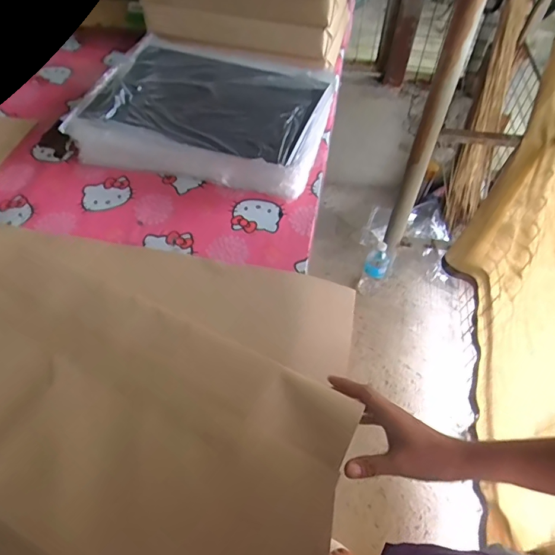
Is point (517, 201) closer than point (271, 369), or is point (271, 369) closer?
point (271, 369)

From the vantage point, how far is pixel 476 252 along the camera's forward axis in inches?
64.01

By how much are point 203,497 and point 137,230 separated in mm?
440

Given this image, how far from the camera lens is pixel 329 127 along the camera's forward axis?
91.2 cm

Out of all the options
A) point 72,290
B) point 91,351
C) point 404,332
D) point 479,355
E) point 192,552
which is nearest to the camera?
point 192,552

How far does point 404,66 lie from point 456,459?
1623 mm

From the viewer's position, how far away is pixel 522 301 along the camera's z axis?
1274 mm

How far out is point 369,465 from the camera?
461 mm

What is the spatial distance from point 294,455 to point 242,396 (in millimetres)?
81

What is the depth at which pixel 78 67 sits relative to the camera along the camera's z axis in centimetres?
102.7

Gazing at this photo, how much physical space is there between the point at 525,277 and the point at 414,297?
0.521 metres

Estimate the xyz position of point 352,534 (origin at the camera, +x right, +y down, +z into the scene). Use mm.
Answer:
(213, 730, 1272)

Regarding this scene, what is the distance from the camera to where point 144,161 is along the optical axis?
79.7 cm

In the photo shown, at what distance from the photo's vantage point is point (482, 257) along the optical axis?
1.618 metres

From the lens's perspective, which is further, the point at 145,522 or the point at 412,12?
the point at 412,12

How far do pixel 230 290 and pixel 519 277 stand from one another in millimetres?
1062

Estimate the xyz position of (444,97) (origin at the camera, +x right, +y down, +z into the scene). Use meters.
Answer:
(0.426, -0.459, 1.143)

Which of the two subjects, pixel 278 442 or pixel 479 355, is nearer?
pixel 278 442

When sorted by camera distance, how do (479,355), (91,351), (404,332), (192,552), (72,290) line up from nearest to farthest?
(192,552)
(91,351)
(72,290)
(479,355)
(404,332)

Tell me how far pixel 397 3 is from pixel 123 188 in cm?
123.5

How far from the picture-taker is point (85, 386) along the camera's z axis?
0.491 meters

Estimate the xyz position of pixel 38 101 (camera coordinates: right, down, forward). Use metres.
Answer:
(-0.501, -0.368, 0.937)

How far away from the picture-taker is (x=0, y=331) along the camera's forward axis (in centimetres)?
54.7
